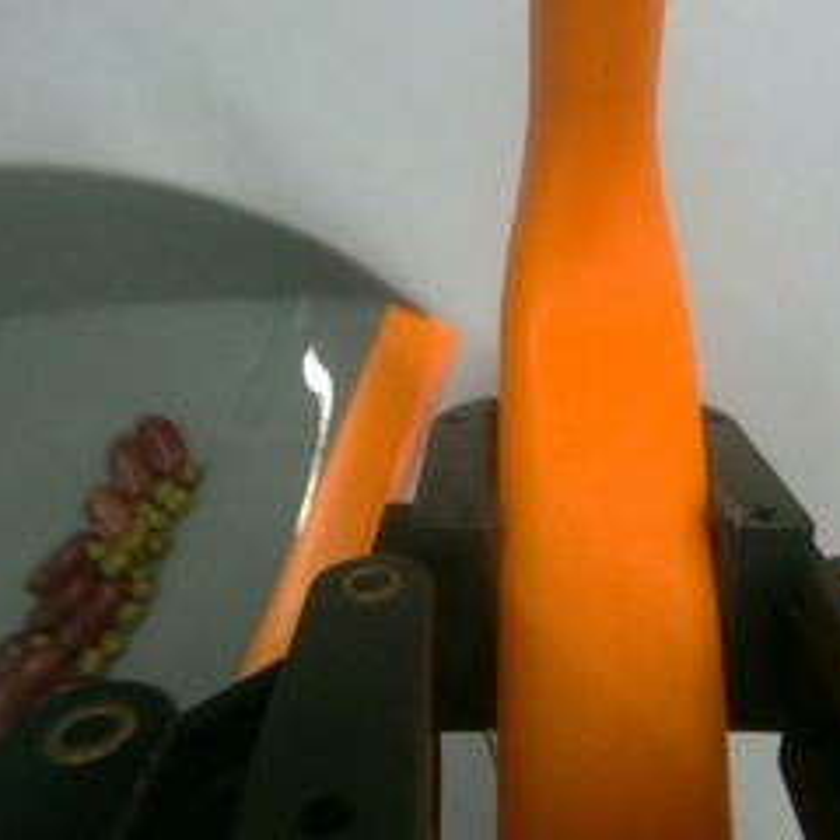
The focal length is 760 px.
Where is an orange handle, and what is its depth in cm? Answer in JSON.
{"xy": [610, 726], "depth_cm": 7.2}
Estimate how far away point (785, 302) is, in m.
0.184
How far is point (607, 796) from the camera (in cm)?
7.0
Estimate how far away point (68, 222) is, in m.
0.182
